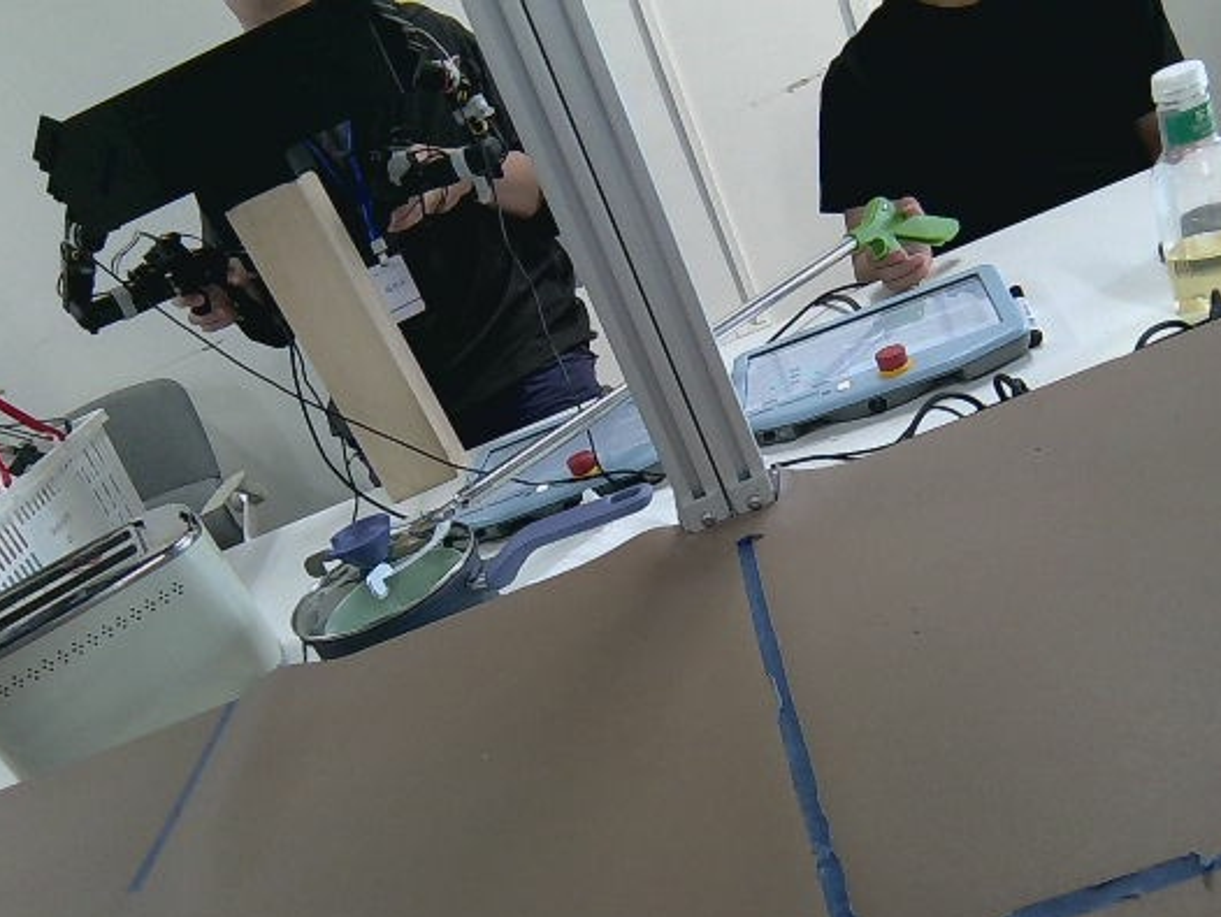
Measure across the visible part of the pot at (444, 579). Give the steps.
Actual size ~ 32.5 cm
Edge pixels: (294, 626), (649, 488)
Apparent size = sqrt((649 - 294)**2 + (626 - 488)**2) = 381 px
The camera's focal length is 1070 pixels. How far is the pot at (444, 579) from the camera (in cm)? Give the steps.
Distance = focal length * actual size / apparent size = 1070 * 32.5 / 381 = 91.3 cm
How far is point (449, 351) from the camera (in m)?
1.532
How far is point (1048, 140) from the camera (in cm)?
151.0
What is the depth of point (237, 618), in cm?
97.6
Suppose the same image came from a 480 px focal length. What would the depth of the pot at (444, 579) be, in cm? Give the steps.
Distance = focal length * actual size / apparent size = 480 * 32.5 / 381 = 40.9 cm
